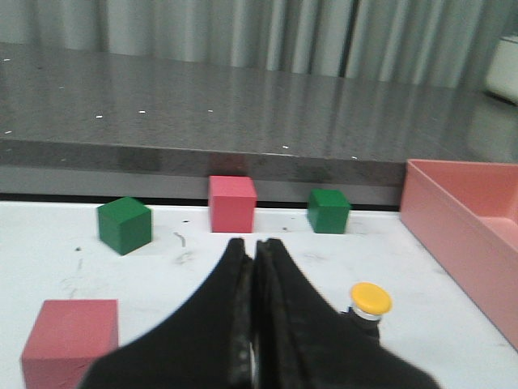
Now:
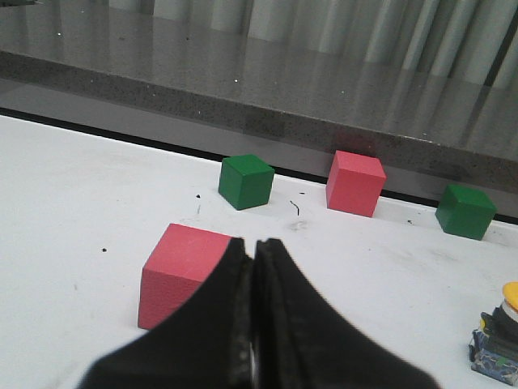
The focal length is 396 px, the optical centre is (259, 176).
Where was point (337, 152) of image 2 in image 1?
[211, 178]
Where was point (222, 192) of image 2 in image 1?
[103, 238]
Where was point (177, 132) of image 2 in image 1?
[43, 182]
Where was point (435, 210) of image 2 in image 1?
[305, 212]
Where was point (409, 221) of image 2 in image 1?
[284, 229]
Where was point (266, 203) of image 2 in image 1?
[150, 240]
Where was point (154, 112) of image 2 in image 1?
[12, 166]
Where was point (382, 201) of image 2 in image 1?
[260, 213]
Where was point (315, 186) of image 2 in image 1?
[197, 211]
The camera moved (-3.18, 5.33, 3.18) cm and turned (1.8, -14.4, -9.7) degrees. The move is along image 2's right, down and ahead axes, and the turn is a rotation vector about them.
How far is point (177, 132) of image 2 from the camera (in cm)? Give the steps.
Match in image 1: (43, 182)
Lens distortion: small
With the camera's turn undone = (43, 182) rotated by (-1.8, 14.4, 9.7) degrees = (159, 168)
Shift in y = 168 - 132 = 36 px
Pixels from centre = 168 - 176 = -8 px
Depth = (focal length · move down - pixels from centre · move ahead) / shift = (396 · 5.33 - (-8) · 3.18) / 36 = (2110.68 - (-25.44)) / 36 = 2136.12 / 36 = 59.3 cm
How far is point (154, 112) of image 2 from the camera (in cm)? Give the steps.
Match in image 1: (12, 166)
Lens distortion: small
With the camera's turn undone = (12, 166) rotated by (-1.8, 14.4, 9.7) degrees = (137, 150)
Shift in y = 150 - 112 = 38 px
Pixels from centre = 150 - 176 = -26 px
Depth = (focal length · move down - pixels from centre · move ahead) / shift = (396 · 5.33 - (-26) · 3.18) / 38 = (2110.68 - (-82.68)) / 38 = 2193.36 / 38 = 57.7 cm
